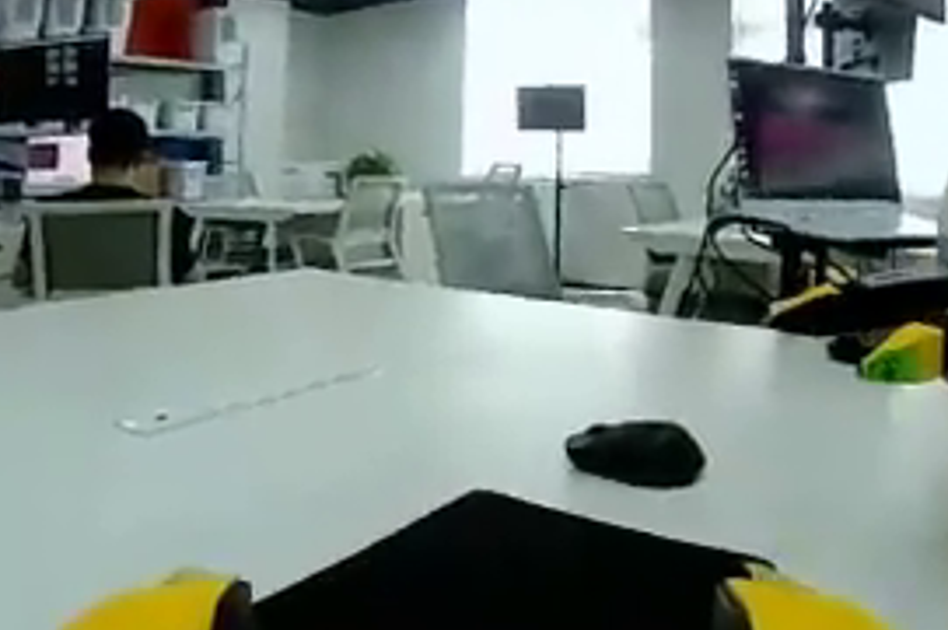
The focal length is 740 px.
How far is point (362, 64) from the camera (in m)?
6.334
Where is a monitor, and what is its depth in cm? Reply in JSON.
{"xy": [813, 138], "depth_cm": 108.6}
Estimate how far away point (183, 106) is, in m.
5.452
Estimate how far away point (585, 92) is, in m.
5.244
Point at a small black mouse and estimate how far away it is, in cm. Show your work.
Location: (645, 453)
Opposite edges: (568, 455), (701, 455)
Apparent size = 701 - 568 = 133 px
Actual size ≈ 9.4 cm
Depth = focal length * actual size / apparent size = 740 * 9.4 / 133 = 52.3 cm
